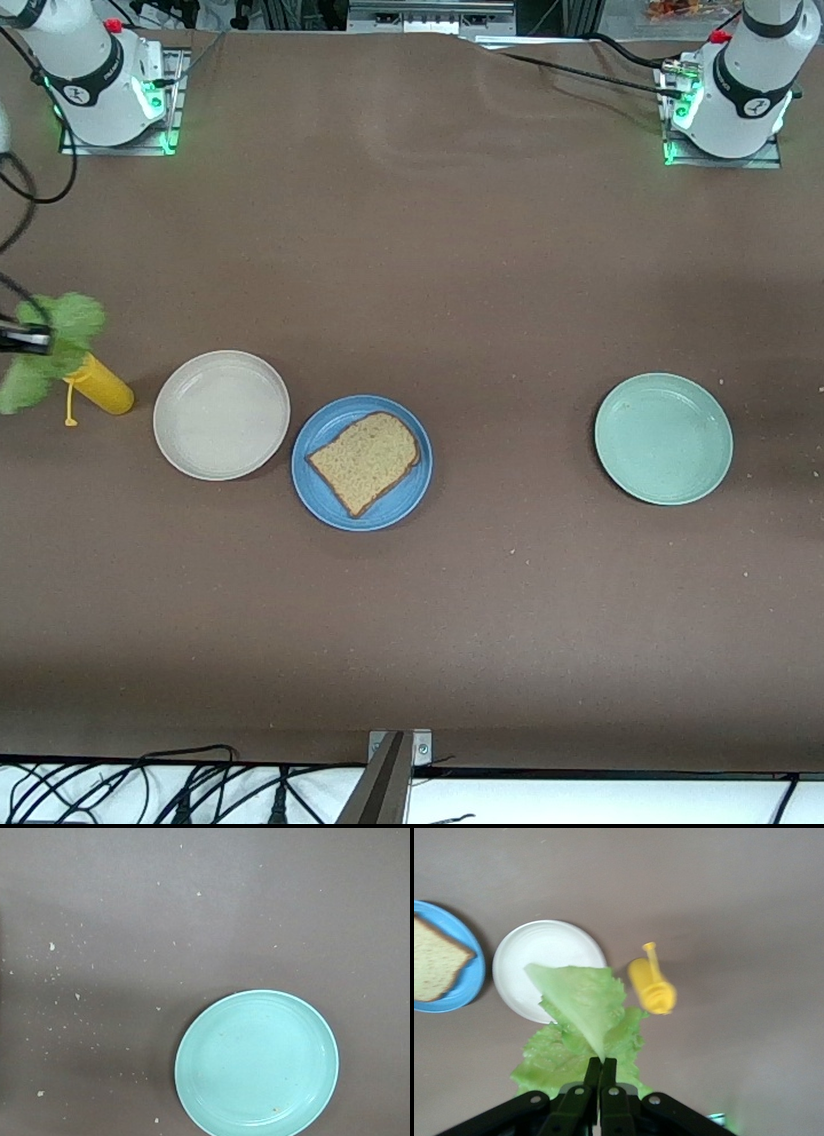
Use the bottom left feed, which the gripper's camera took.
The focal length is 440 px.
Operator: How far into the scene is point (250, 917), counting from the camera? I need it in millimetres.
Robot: I'd estimate 525 millimetres.
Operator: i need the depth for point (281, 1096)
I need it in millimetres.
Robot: It's roughly 555 millimetres from the lens.
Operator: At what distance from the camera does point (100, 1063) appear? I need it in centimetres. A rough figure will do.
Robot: Somewhere near 52 centimetres.
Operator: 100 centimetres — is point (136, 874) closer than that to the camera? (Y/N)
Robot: Y
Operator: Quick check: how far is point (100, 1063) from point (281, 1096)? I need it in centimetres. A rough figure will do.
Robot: My estimate is 23 centimetres.
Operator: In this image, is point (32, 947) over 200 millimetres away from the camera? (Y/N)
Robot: Y
